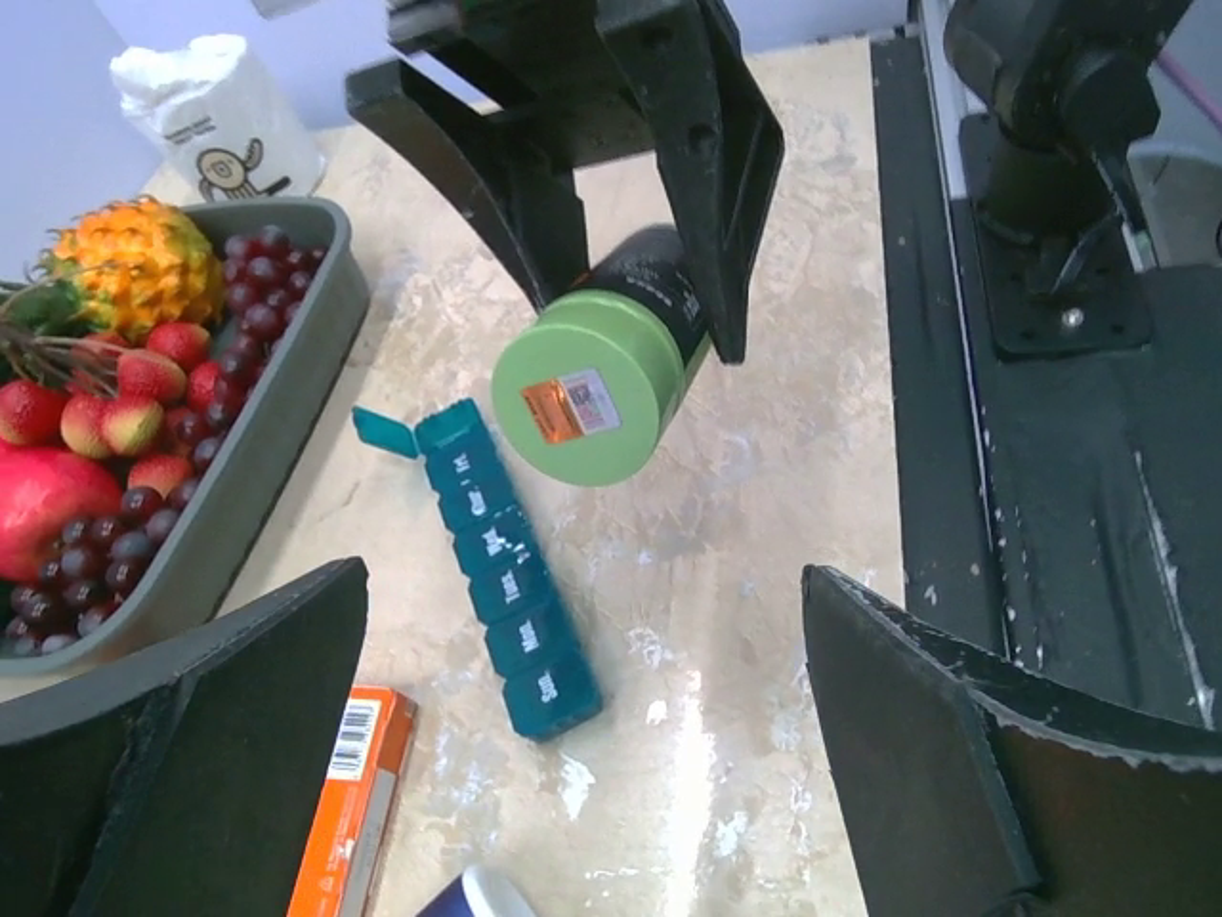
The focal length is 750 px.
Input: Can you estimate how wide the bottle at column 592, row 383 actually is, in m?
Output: Best guess: 0.046 meters.
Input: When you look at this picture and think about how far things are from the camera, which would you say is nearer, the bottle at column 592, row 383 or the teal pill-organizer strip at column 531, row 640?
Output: The bottle is closer to the camera.
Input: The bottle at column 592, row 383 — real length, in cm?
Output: Roughly 7.2 centimeters at its longest.
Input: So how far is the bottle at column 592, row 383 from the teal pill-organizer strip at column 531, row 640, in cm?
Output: Close to 18.1 centimeters.
